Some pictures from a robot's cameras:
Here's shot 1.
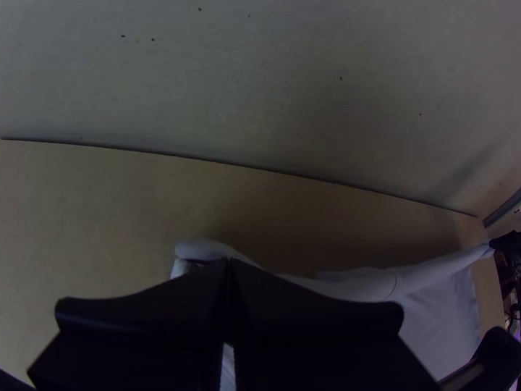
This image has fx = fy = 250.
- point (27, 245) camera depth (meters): 0.16
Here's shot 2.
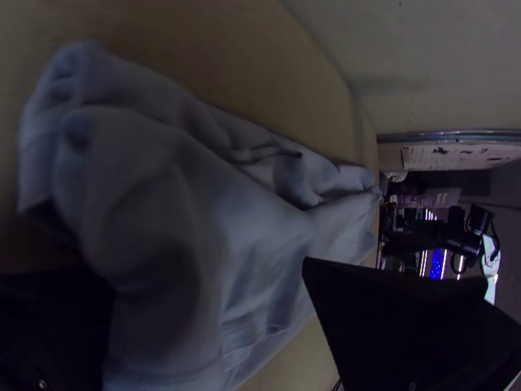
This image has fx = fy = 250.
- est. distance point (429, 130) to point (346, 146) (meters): 0.68
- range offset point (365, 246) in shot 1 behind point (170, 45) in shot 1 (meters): 0.14
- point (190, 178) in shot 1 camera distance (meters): 0.28
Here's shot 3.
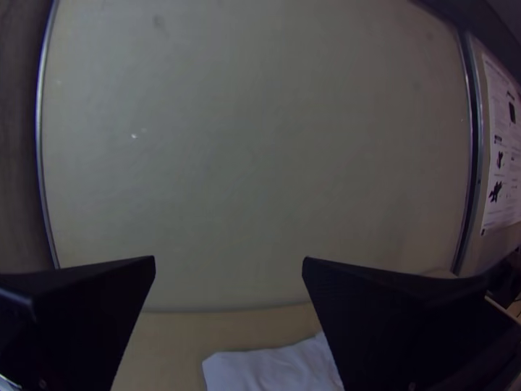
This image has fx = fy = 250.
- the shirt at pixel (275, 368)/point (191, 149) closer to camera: shirt at pixel (275, 368)
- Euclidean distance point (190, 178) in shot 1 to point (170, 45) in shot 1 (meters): 0.15
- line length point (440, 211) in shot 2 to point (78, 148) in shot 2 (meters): 5.04
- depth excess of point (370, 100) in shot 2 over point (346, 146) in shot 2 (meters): 0.18
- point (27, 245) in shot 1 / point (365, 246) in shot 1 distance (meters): 0.41
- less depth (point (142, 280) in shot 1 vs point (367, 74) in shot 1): point (142, 280) in shot 1
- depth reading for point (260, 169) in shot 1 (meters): 0.35
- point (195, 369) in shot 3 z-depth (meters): 0.42
